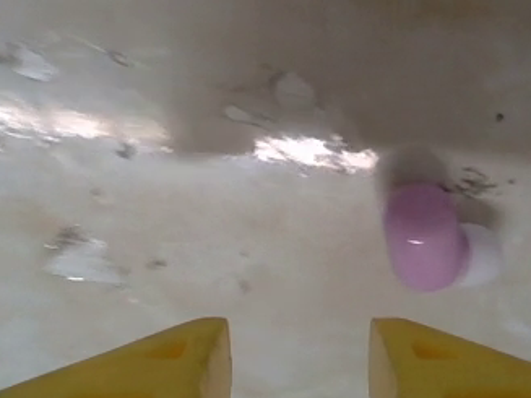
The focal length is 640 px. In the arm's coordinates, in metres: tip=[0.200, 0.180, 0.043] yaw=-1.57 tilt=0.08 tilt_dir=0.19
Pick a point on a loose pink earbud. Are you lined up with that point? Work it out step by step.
Loose pink earbud: at (423, 234)
Going straight down, the gripper lands at: (302, 217)
Error right in the image ≈ 0.022 m
Error up in the image ≈ 0.003 m
Image right, in the arm's axes = (cos(yaw), sin(yaw)) = (cos(-1.57), sin(-1.57)) = (0.001, -1.000)
Image up, in the arm's axes = (-sin(yaw), cos(yaw)) = (1.000, 0.001)
Move = error right · image right + error up · image up = 0.022 · (0.001, -1.000) + 0.003 · (1.000, 0.001) = (0.003, -0.022) m
New position = tip + move = (0.200, 0.180) + (0.003, -0.022) = (0.203, 0.158) m
Distance to move = √(0.003² + (-0.022)²) = 0.022 m
Lined up (within 0.02 m)? 0.022 ≥ 0.02, so no
